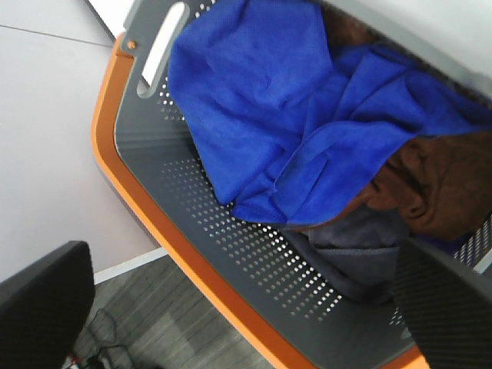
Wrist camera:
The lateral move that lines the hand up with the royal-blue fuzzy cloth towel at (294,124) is 6.0 centimeters to the right.
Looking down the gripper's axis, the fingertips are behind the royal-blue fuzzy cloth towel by 30.8 centimeters.
